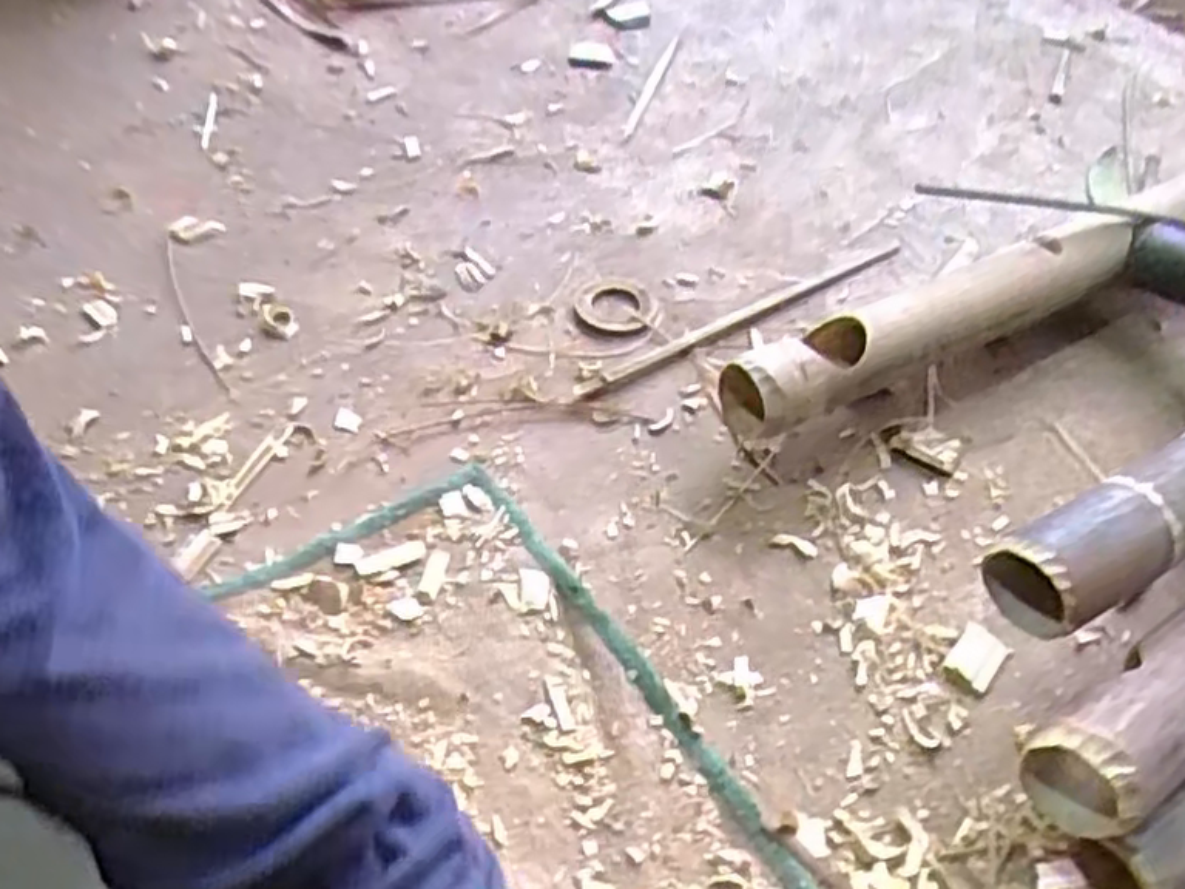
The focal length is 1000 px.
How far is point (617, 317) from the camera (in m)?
0.865
